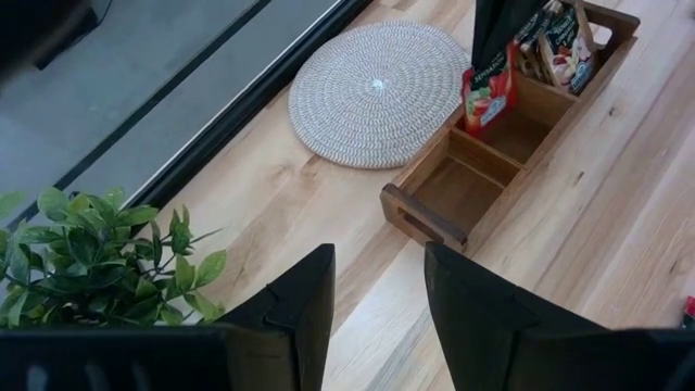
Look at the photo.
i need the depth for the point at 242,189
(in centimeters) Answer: The estimated depth of the point at 242,189 from the camera is 35.8 cm.
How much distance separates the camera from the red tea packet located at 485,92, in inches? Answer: Looking through the camera, the red tea packet located at 485,92 is about 10.8 in away.
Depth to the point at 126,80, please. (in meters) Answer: In this image, the depth of the point at 126,80 is roughly 1.868 m.
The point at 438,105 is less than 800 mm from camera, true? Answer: yes
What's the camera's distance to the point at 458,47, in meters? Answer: The range from the camera to the point at 458,47 is 0.372 m.
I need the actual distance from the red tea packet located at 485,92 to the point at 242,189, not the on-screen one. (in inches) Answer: The straight-line distance between the red tea packet located at 485,92 and the point at 242,189 is 9.6 in.
